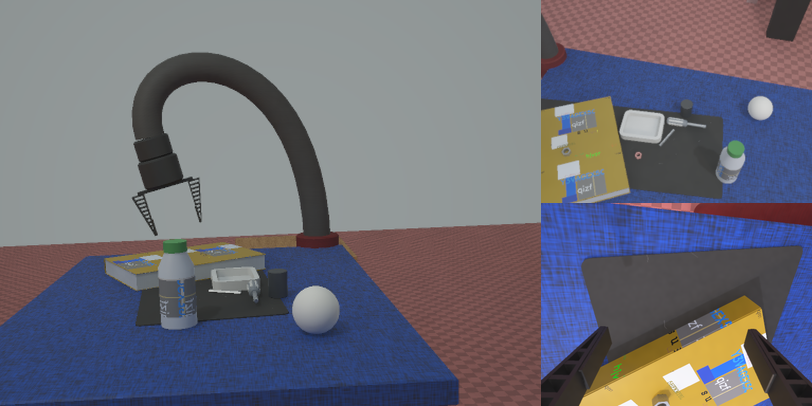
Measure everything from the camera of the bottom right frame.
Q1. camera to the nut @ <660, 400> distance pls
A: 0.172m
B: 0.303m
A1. A

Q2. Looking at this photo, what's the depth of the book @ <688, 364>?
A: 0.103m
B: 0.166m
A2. B

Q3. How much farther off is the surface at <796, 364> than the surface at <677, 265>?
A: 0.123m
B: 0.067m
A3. A

